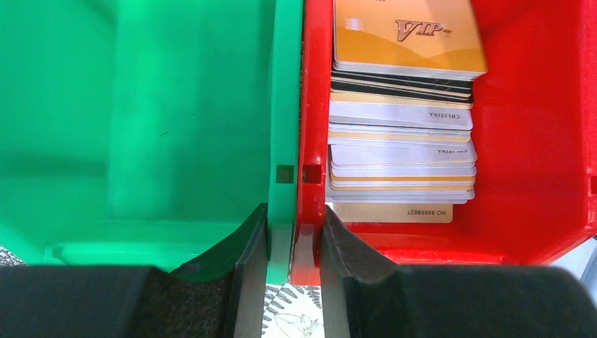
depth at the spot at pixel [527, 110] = 5.6 inches
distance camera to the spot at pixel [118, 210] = 6.9 inches
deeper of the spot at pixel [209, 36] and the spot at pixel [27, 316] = the spot at pixel [209, 36]
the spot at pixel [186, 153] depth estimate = 7.1 inches
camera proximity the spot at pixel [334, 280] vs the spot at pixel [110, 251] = the spot at pixel [334, 280]
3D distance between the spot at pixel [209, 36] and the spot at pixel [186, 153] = 2.9 inches
